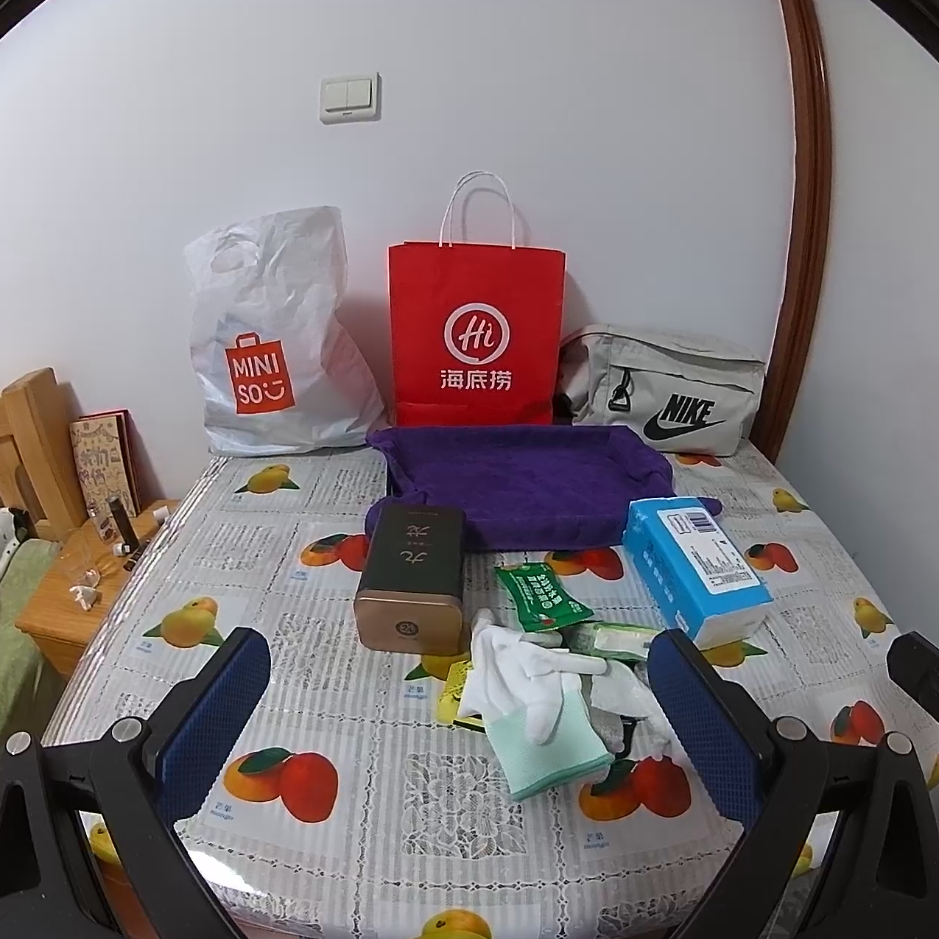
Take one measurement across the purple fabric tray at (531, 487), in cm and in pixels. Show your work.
Physical size: about 34.4 cm
Edges: (389, 488), (672, 488)
Size in pixels = 672 - 389 = 283 px
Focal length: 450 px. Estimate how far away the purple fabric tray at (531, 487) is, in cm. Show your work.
Depth = focal length * physical size / size in pixels = 450 * 34.4 / 283 = 54.7 cm
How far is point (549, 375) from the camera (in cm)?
60.6
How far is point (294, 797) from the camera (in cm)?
24.5
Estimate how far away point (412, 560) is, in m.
0.355
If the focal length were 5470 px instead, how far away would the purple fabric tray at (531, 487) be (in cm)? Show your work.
Depth = focal length * physical size / size in pixels = 5470 * 34.4 / 283 = 664.9 cm
